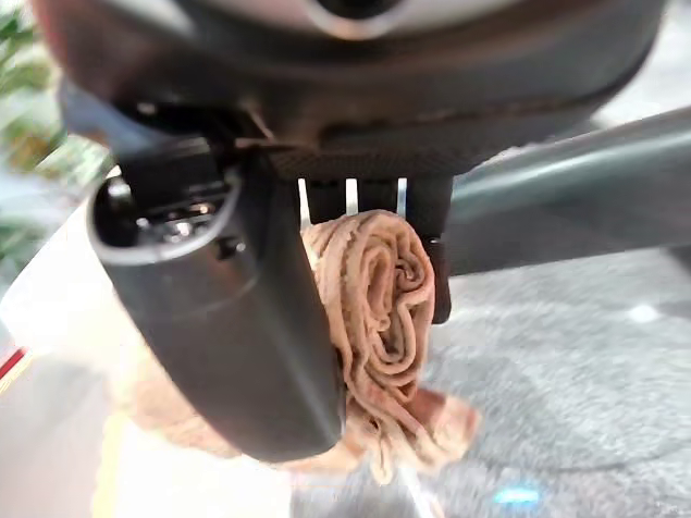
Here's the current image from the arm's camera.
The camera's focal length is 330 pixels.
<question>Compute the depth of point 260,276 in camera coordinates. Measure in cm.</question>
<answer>6.3 cm</answer>
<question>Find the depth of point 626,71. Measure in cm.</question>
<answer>5.1 cm</answer>
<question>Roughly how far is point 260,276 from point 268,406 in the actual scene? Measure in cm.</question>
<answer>3.6 cm</answer>
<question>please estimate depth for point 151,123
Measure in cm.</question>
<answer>5.6 cm</answer>
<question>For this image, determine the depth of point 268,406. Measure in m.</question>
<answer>0.079 m</answer>
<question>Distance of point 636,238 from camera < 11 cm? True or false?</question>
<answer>False</answer>
